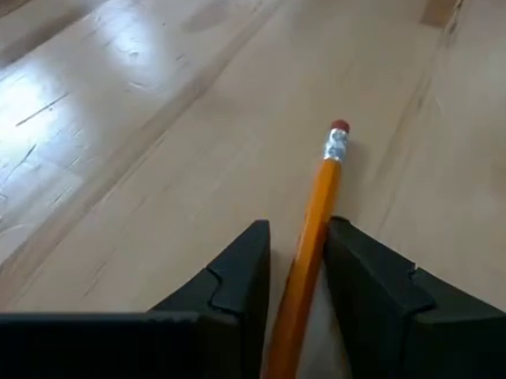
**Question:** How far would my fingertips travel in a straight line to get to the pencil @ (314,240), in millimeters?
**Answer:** Distance from the claw tips to the pencil @ (314,240) is estimated at 10 mm.

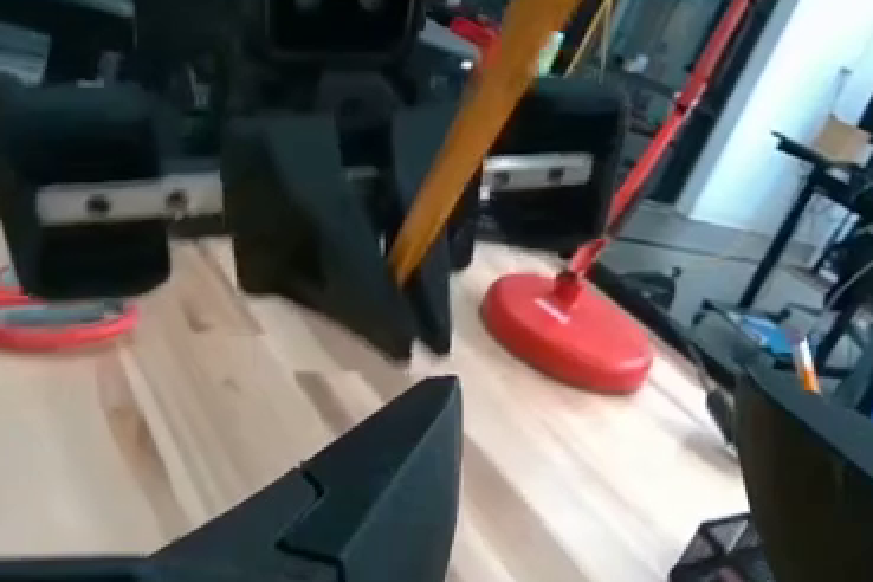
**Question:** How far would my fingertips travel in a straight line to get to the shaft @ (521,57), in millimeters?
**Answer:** Distance from the claw tips to the shaft @ (521,57) is estimated at 50 mm.

